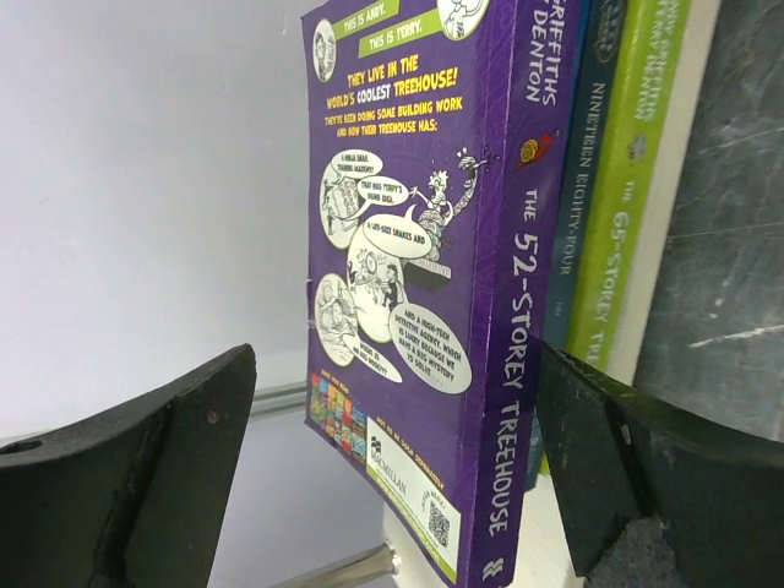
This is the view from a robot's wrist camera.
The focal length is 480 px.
What is the forward (approach-axis) distance from the jaw tips to the purple book at (439, 98)? 5.1cm.
The lime-green book at (654, 21): still ahead of the fingertips after they advance 20cm in the direction they face? No.
Right or left: which way to slide the gripper toward the lime-green book at (654, 21)? Right.
For alignment with the purple book at (439, 98), is a rightward move of the end effector required? Yes.
